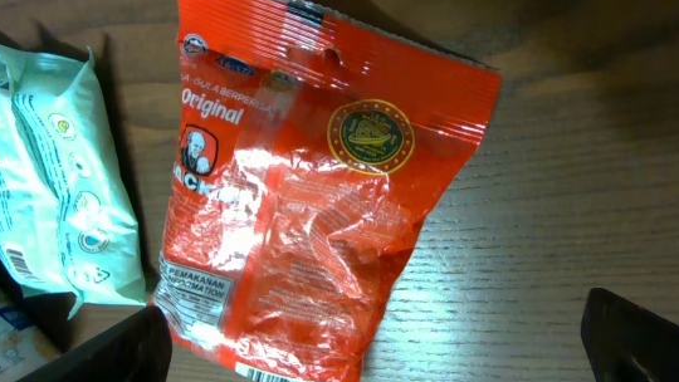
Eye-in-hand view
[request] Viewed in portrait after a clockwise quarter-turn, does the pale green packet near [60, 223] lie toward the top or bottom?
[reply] Top
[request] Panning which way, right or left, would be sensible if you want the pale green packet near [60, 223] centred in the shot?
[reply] Left
